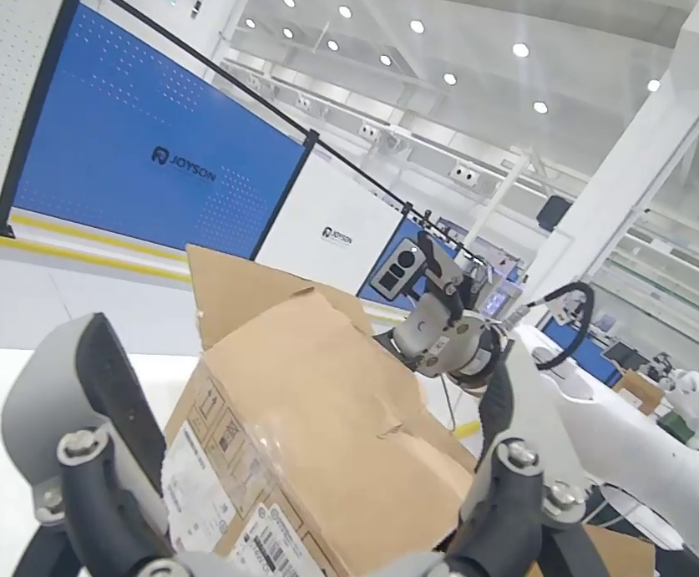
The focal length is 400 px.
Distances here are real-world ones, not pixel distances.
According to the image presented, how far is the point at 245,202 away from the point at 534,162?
6.958 metres

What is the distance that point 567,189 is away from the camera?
7653mm

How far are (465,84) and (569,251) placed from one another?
4.262m

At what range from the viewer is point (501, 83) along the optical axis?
8257mm

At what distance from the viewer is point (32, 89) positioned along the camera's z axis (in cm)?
157.3

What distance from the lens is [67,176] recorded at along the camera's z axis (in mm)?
1828

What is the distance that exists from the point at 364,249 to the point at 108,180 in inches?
86.95

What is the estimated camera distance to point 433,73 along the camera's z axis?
342.89 inches

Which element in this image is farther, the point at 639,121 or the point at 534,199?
the point at 534,199

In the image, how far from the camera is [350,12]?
8.480 metres

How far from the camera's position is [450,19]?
25.954ft

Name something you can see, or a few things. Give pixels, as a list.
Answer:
- box (332, 353)

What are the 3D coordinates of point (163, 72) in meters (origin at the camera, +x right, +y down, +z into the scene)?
(-0.882, -1.031, 1.873)

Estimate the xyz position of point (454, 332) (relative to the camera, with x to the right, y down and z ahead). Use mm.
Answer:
(84, 36, 327)

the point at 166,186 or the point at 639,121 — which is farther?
the point at 639,121

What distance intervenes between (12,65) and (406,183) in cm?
766.5

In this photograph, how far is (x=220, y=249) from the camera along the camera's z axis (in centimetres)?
265.2

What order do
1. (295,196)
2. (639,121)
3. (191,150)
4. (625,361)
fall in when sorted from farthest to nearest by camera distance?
(639,121) > (625,361) > (295,196) > (191,150)
